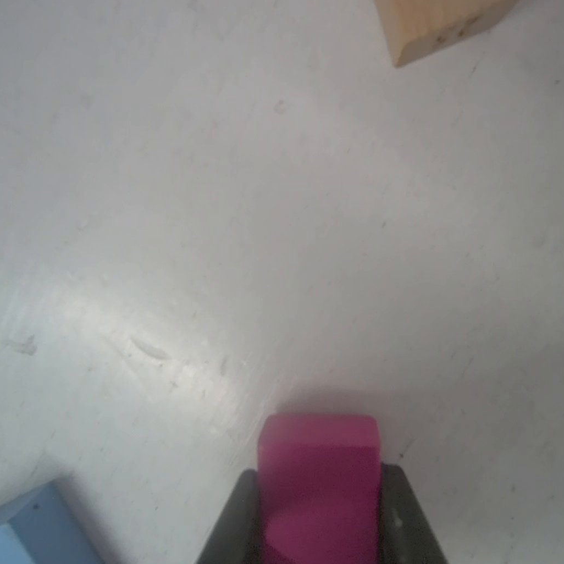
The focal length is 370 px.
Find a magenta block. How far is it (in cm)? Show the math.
Pixel: (317, 453)
Edges: (260, 501), (377, 501)
Size in the image = 377 − 260 = 117 px
Physical size ≈ 2.5 cm
Depth = focal length × physical size ÷ size in the image = 370 × 2.5 ÷ 117 = 7.9 cm
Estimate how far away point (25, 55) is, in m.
0.087
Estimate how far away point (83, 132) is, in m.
0.089
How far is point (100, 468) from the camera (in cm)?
10.1
